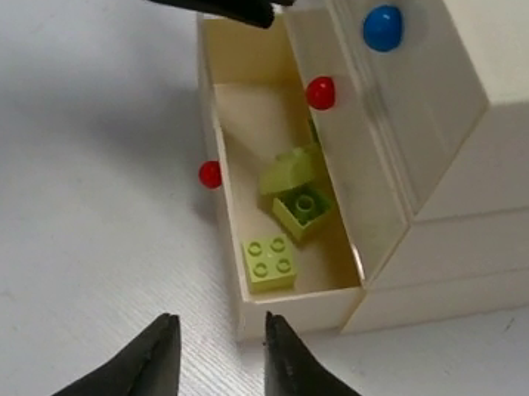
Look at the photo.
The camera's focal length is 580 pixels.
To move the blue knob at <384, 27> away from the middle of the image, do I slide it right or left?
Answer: Right.
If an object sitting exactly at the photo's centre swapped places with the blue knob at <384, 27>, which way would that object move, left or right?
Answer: Right.
